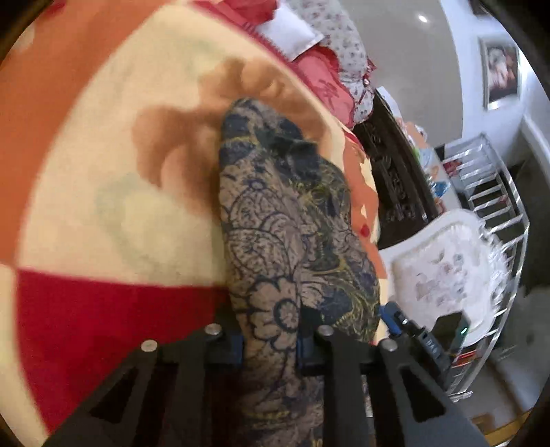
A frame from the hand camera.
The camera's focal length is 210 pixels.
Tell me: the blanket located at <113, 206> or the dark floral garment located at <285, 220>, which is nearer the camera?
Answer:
blanket
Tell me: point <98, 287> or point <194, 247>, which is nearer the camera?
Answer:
point <98, 287>
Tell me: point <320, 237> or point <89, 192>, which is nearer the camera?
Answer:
point <89, 192>
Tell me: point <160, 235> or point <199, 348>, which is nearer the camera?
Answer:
point <199, 348>
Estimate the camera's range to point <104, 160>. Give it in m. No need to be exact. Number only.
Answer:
0.08
